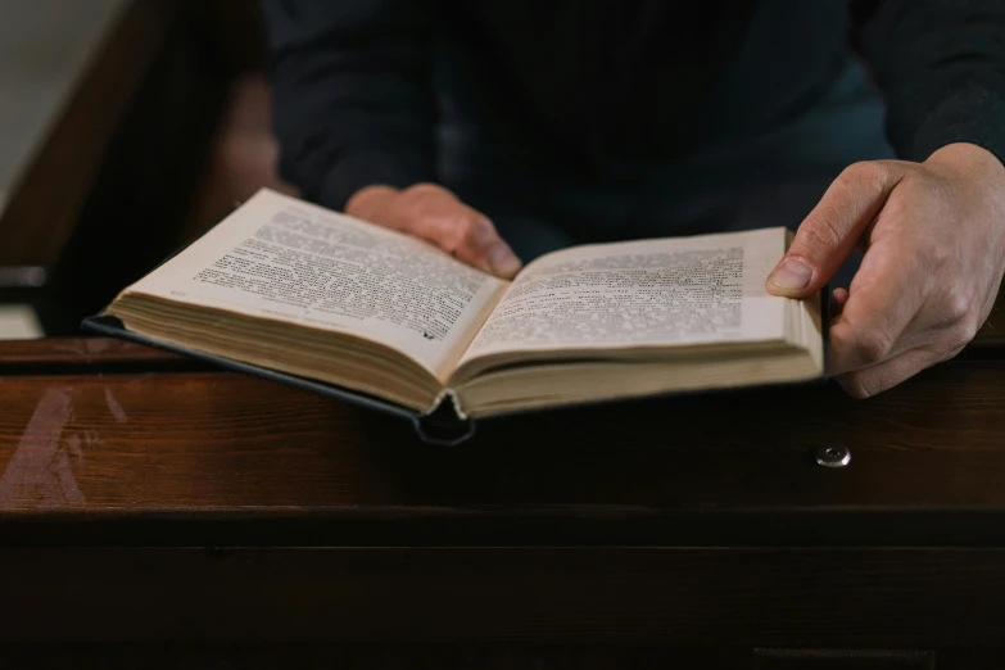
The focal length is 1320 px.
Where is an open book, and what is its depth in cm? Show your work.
Location: (470, 313)
Opposite edges: (116, 298), (819, 334)
Size in the image = √((819 - 116)² + (334 - 298)²) = 704 px
True size ≈ 25.0 cm
Depth = focal length · true size / size in the image = 1320 · 25.0 / 704 = 46.9 cm
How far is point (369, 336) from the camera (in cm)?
44.9
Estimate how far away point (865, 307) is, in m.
0.443
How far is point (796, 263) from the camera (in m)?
0.457
